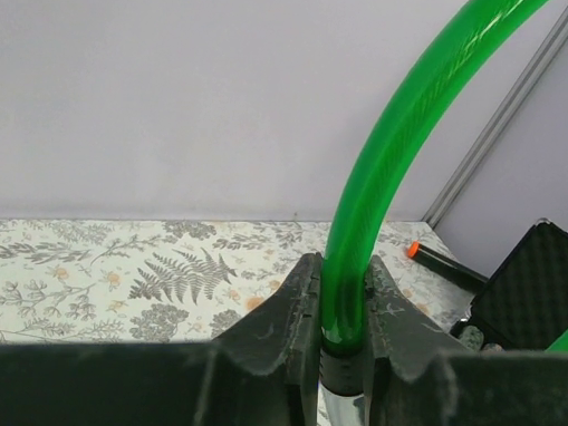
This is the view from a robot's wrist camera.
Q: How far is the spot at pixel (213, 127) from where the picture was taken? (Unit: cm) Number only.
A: 68.7
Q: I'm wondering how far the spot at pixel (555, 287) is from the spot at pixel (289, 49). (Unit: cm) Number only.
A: 55.4
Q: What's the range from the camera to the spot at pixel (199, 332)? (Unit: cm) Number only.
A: 61.9
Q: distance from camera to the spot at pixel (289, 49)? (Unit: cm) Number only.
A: 64.9
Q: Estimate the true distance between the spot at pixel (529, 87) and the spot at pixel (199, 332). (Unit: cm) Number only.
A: 75.2
